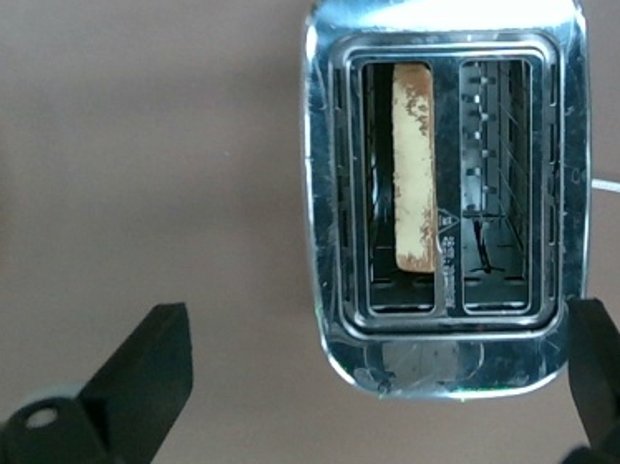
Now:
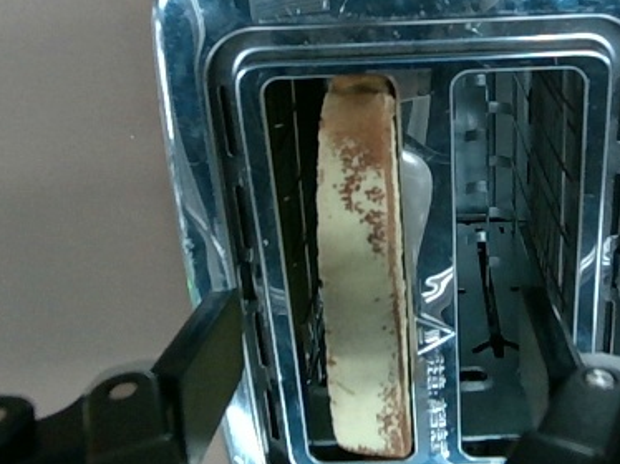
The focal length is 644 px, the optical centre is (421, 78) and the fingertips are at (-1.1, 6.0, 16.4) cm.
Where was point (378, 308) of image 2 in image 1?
[423, 163]
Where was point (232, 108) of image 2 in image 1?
[342, 81]
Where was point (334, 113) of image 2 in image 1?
[400, 74]
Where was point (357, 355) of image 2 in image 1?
[411, 189]
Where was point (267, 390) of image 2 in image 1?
[346, 264]
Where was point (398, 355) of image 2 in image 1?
[432, 193]
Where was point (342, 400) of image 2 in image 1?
[403, 217]
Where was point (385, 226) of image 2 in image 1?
[427, 123]
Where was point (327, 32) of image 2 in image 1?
[397, 36]
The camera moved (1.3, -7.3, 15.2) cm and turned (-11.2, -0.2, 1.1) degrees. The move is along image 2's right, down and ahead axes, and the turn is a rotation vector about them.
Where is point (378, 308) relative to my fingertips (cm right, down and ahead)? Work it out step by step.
Match in image 1: (423, 163)
Lens distortion: small
Without the rotation = (423, 163) rotated by (11.2, 0.2, -1.1) degrees = (426, 37)
Parallax in y = 37 − 308 = -271 px
Pixels from centre = 37 − 78 = -41 px
Depth = (focal length × move down − pixels from centre × move ahead) / parallax = (644 × (-7.3) − (-41) × 15.2) / (-271) = (-4701.2 − (-623.2)) / (-271) = -4078 / (-271) = 15.0 cm
Right of the camera = (x − centre x) × depth / focal length = (378 − 421) × 15.0 / 644 = -1.0 cm
Down from the camera = (y − centre y) × depth / focal length = (308 − 78) × 15.0 / 644 = 5.4 cm
Offset = (right, down, depth) − fingertips = (-1.0, 5.4, 15.0) − (-1.1, 6.0, 16.4) = (0.1, -0.6, -1.4) cm
Is that point where the fingertips would close? yes
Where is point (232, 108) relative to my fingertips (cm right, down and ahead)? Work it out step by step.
Match in image 1: (342, 81)
Lens distortion: small
Without the rotation = (342, 81) rotated by (11.2, 0.2, -1.1) degrees = (342, -45)
Parallax in y = -45 − 108 = -153 px
Pixels from centre = -45 − 78 = -123 px
Depth = (focal length × move down − pixels from centre × move ahead) / parallax = (644 × (-7.3) − (-123) × 15.2) / (-153) = (-4701.2 − (-1869.6)) / (-153) = -2831.6 / (-153) = 18.5 cm
Right of the camera = (x − centre x) × depth / focal length = (232 − 421) × 18.5 / 644 = -5.4 cm
Down from the camera = (y − centre y) × depth / focal length = (108 − 78) × 18.5 / 644 = 0.9 cm
Offset = (right, down, depth) − fingertips = (-5.4, 0.9, 18.5) − (-1.1, 6.0, 16.4) = (-4.3, -5.1, 2.1) cm
Is that point where the fingertips would close? no
